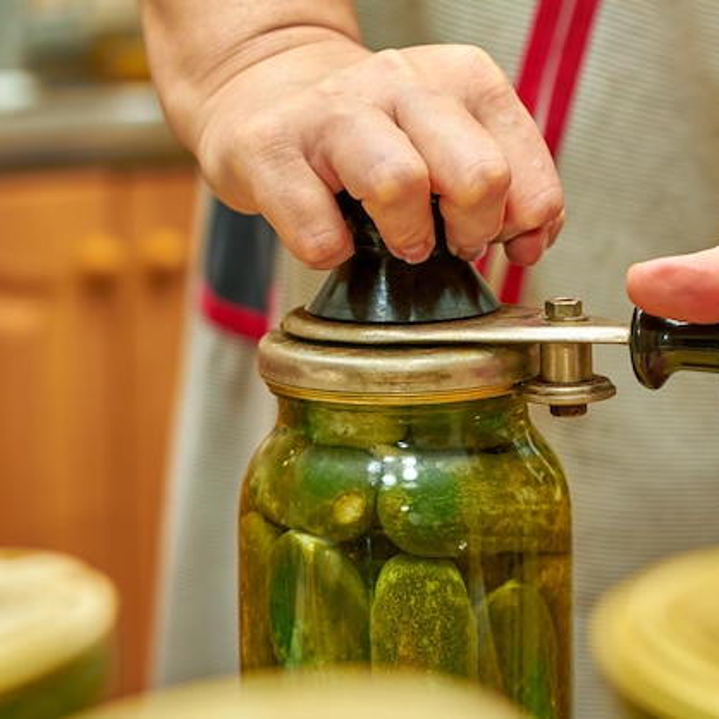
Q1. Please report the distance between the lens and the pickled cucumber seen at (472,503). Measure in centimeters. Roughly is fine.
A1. 81 cm.

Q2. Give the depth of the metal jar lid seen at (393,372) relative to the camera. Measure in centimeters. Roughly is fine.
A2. 80 cm.

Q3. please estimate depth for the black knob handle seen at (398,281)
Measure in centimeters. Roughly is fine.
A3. 83 cm.

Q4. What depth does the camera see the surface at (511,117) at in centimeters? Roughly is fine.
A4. 88 cm.

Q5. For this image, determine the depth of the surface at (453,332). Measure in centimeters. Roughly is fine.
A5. 81 cm.

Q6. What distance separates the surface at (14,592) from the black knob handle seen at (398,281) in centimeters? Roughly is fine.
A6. 21 cm.

